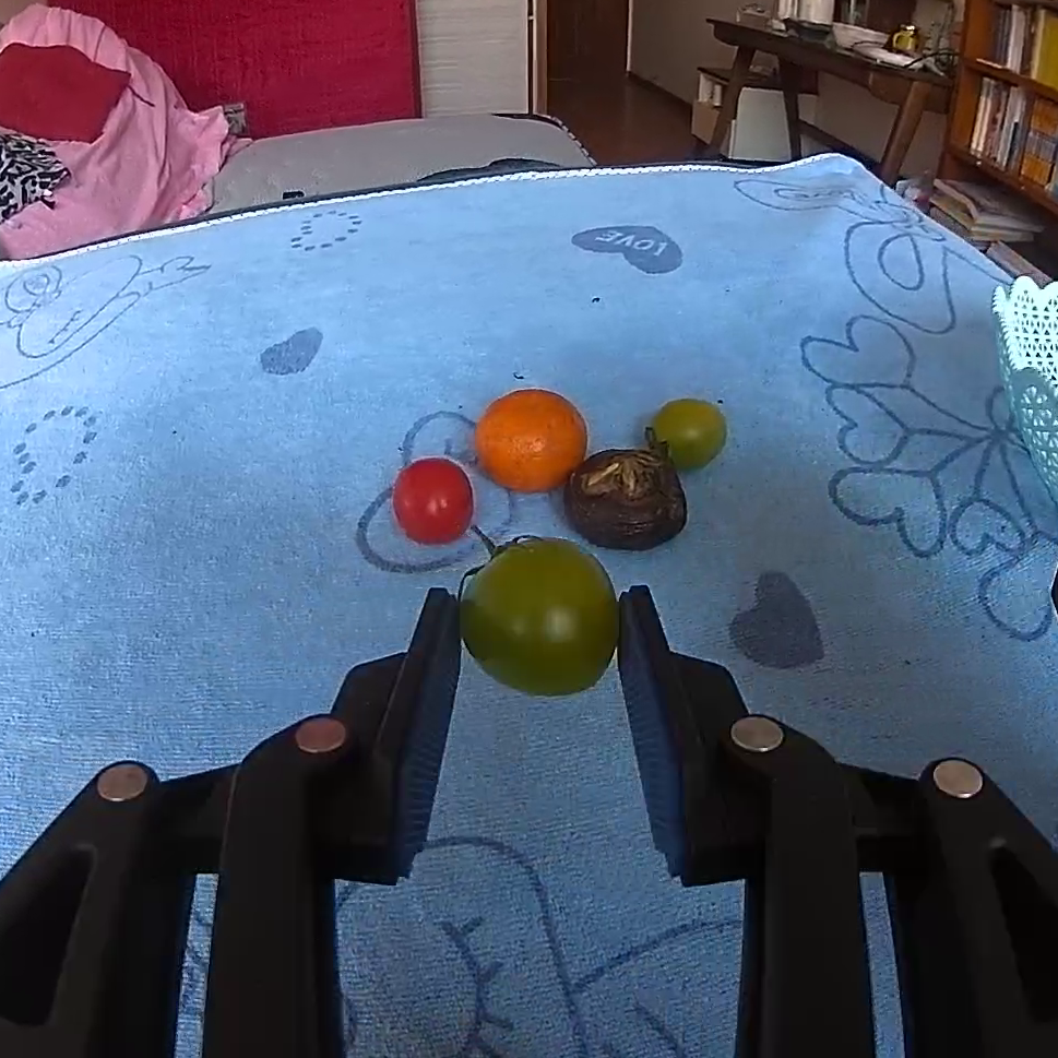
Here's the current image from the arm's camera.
1. Is the blue cloth located at <164, 502> on the right-hand or left-hand side of the small green fruit located at <690, 434> in this picture?
left
2. Can you tell whether the red tomato located at <434, 499> is farther from the camera or closer to it than the green tomato located at <541, 617>?
farther
3. To bring the red tomato located at <434, 499> to the blue cloth located at <164, 502>, should the robot move it toward the left or the right side of the image?
left
4. With the gripper camera view in mind, would the red tomato located at <434, 499> be wider than 5.2 cm? Answer yes or no.
no
